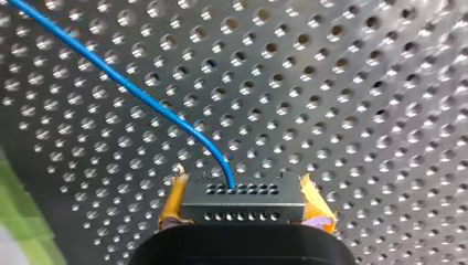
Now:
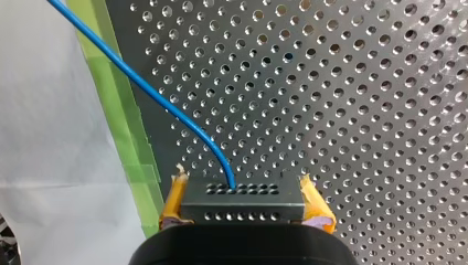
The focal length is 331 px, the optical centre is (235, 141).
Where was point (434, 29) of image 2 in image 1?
[370, 21]
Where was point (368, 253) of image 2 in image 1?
out of view
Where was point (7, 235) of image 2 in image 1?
out of view
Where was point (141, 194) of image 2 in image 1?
[33, 254]
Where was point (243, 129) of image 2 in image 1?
[142, 167]
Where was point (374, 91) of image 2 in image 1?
[302, 108]
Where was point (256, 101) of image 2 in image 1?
[152, 130]
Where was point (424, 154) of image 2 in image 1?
[375, 183]
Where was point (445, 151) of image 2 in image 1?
[401, 179]
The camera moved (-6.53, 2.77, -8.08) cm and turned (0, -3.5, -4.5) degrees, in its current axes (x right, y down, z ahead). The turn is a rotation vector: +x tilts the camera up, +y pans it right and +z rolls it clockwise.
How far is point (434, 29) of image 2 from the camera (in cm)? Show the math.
Match in image 1: (370, 21)
Lens distortion: small
With the camera's turn undone = (370, 21) rotated by (0, 3.5, 4.5) degrees = (404, 30)
Parallax in x = 404 − 434 = -30 px
Pixels from centre = 404 − 235 = 169 px
Depth = (focal length × move right − pixels from centre × move ahead) ÷ parallax = (331 × (-6.53) − 169 × (-8.08)) ÷ (-30) = (-2161.43 − (-1365.52)) ÷ (-30) = -795.91 ÷ (-30) = 26.5 cm
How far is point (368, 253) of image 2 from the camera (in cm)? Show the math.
Match in image 1: out of view, so can't triangulate
Depth by eye ≈ 38.8 cm
